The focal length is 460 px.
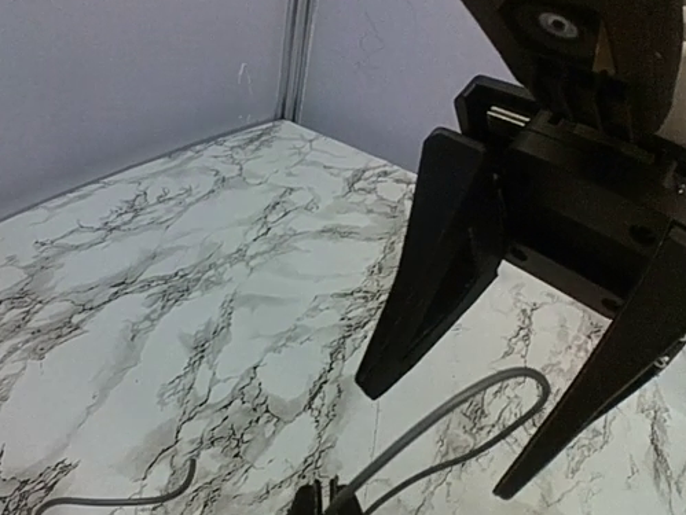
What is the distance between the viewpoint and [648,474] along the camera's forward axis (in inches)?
11.52

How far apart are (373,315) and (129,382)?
0.210 metres

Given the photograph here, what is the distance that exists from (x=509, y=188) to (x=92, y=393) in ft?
0.976

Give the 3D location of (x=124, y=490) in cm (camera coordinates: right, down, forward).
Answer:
(-13.2, 14.2, 23.6)

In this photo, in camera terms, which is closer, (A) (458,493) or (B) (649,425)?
(A) (458,493)

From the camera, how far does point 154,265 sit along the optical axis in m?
0.408

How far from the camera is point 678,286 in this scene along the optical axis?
0.290 ft

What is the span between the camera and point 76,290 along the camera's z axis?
0.363 meters

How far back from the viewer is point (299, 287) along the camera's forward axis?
0.416m

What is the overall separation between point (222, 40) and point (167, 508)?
0.605 metres

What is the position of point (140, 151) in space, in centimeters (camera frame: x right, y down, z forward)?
(-27.8, -14.7, 58.9)

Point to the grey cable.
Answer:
(458, 398)

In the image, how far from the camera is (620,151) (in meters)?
0.109

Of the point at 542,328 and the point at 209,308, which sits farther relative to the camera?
the point at 542,328

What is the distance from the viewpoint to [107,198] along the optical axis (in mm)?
487

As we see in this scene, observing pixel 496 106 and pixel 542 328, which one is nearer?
pixel 496 106

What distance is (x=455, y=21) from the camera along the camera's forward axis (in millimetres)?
578

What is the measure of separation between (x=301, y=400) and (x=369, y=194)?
0.326 meters
